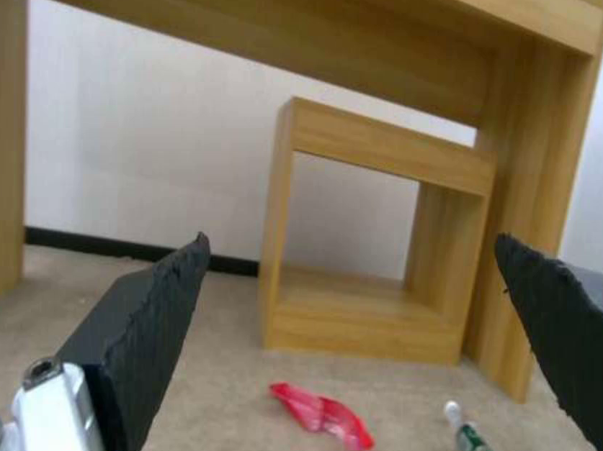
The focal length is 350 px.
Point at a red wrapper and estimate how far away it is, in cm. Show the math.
Pixel: (322, 416)
Endpoints: (270, 391), (373, 439)
Span in the image = √((373 - 270)² + (439 - 391)²) = 114 px
Physical span ≈ 22.4 cm
Distance = focal length · physical span / span in the image = 350 · 22.4 / 114 = 68.8 cm
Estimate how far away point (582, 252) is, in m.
1.716
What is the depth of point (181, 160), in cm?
123.8
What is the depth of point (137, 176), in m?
1.208
